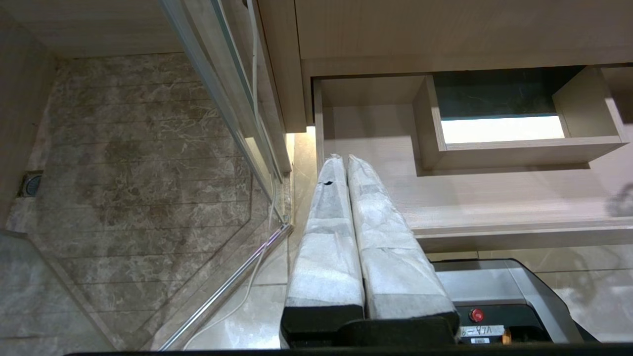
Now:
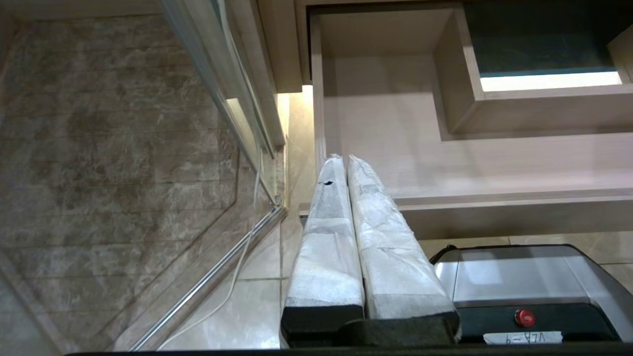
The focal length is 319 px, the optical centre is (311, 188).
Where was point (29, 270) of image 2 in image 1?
[80, 277]
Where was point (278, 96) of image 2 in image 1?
[286, 134]
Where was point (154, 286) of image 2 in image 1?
[183, 290]
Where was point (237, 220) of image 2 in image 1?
[252, 235]
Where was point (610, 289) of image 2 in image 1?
[541, 293]
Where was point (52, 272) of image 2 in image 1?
[99, 278]
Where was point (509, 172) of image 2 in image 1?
[469, 201]
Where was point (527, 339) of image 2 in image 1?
[478, 331]
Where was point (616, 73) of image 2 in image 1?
[557, 118]
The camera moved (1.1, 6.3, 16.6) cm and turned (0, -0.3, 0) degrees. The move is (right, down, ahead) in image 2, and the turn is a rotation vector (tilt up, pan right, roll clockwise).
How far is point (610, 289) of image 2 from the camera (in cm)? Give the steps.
In image 1: (541, 293)
Lens distortion: small
Corrected for the turn = (541, 293) rotated by (0, 0.3, 0) degrees = (544, 293)
Shift in x = 544 - 610 = -66 px
Pixels from centre = 544 - 311 = 233 px
Depth = (focal length * move right - pixels from centre * move ahead) / shift = (319 * 1.1 - 233 * 16.6) / (-66) = (350.9 - 3867.8) / (-66) = -3516.9 / (-66) = 53.3 cm
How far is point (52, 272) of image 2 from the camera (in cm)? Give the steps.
In image 1: (99, 278)
Lens distortion: small
Corrected for the turn = (99, 278) rotated by (0, 0.3, 0) degrees = (101, 278)
Shift in x = 101 - 52 = 49 px
Pixels from centre = 101 - 311 = -210 px
Depth = (focal length * move right - pixels from centre * move ahead) / shift = (319 * 1.1 - (-210) * 16.6) / 49 = (350.9 - (-3486)) / 49 = 3836.9 / 49 = 78.3 cm
